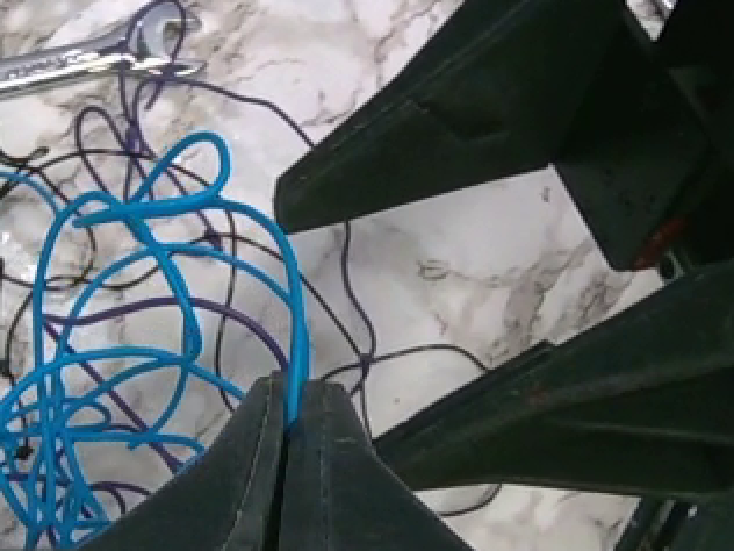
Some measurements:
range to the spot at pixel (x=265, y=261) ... 31.5 cm
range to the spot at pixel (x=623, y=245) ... 22.4 cm
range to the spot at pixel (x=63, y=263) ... 28.3 cm
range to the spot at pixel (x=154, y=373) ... 28.6 cm
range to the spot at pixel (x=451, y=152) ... 22.3 cm
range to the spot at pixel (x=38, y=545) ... 25.3 cm
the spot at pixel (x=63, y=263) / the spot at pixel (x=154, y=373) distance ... 4.5 cm
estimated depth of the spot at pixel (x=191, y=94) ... 32.1 cm
